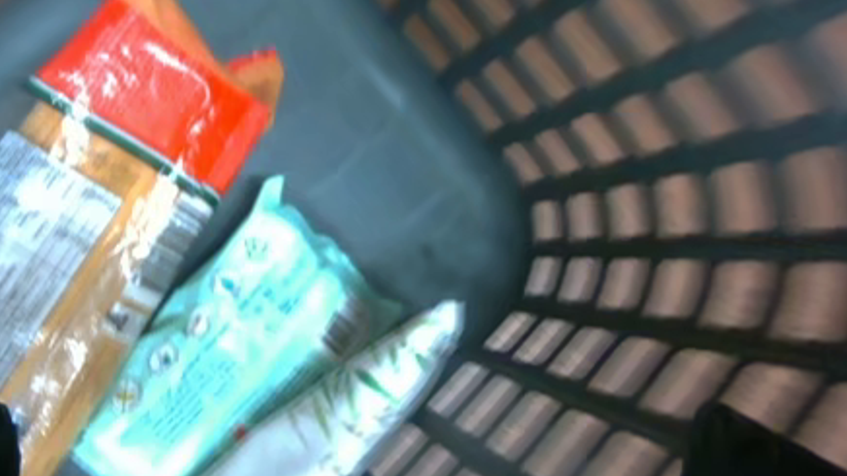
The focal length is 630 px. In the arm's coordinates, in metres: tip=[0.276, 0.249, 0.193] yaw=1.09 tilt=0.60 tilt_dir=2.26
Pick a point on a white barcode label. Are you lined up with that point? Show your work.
White barcode label: pixel (154, 274)
Going straight down, the gripper lands at: (236, 338)
Offset right in the picture ≈ -0.031 m
Offset up in the picture ≈ 0.023 m
Picture right, in the arm's axes = (cos(yaw), sin(yaw)) = (cos(1.09), sin(1.09)) = (0.462, 0.887)
Picture up, in the arm's axes = (-sin(yaw), cos(yaw)) = (-0.887, 0.462)
Move = offset right × picture right + offset up × picture up = -0.031 × (0.462, 0.887) + 0.023 × (-0.887, 0.462) = (-0.035, -0.017) m
Target = tip + move = (0.276, 0.249) + (-0.035, -0.017) = (0.241, 0.232) m
Length of the move = √((-0.035)² + (-0.017)²) = 0.039 m
Lined up (within 0.02 m)? 0.039 ≥ 0.02, so no
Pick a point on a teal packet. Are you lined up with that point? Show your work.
Teal packet: pixel (274, 311)
Going straight down, the gripper lands at: (236, 338)
Offset right in the picture ≈ 0.014 m
Offset up in the picture ≈ 0.010 m
Picture right, in the arm's axes = (cos(yaw), sin(yaw)) = (cos(1.09), sin(1.09)) = (0.462, 0.887)
Picture up, in the arm's axes = (-sin(yaw), cos(yaw)) = (-0.887, 0.462)
Move = offset right × picture right + offset up × picture up = 0.014 × (0.462, 0.887) + 0.010 × (-0.887, 0.462) = (-0.002, 0.017) m
Target = tip + move = (0.276, 0.249) + (-0.002, 0.017) = (0.274, 0.266) m
Length of the move = √((-0.002)² + 0.017²) = 0.017 m
Lined up (within 0.02 m)? 0.017 < 0.02, so yes
